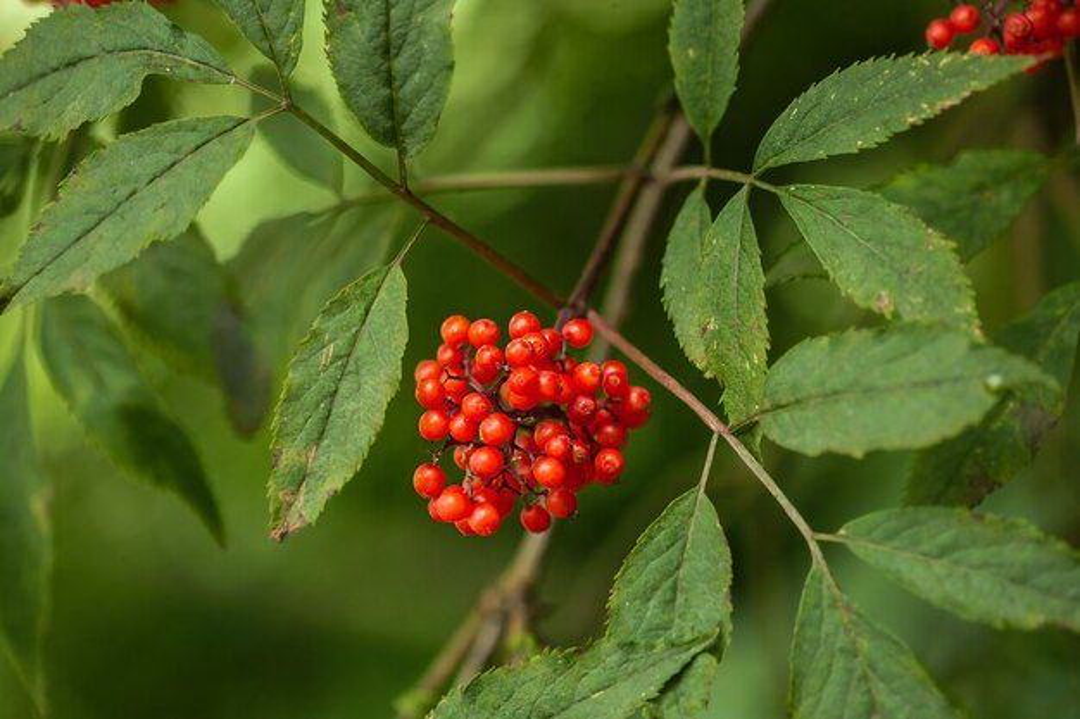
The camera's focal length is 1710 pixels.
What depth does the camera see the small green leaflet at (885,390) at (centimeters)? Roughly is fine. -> It's about 26 centimeters away.
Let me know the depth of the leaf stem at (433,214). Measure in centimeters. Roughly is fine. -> The leaf stem at (433,214) sits about 31 centimeters away.
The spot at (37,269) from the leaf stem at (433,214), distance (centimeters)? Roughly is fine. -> Looks like 7 centimeters.
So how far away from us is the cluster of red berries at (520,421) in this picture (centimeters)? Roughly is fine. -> The camera is 30 centimeters from the cluster of red berries at (520,421).
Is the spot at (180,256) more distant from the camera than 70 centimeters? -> no
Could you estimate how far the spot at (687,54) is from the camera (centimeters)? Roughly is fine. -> About 32 centimeters.
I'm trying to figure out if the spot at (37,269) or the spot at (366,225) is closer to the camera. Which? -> The spot at (37,269), it seems.
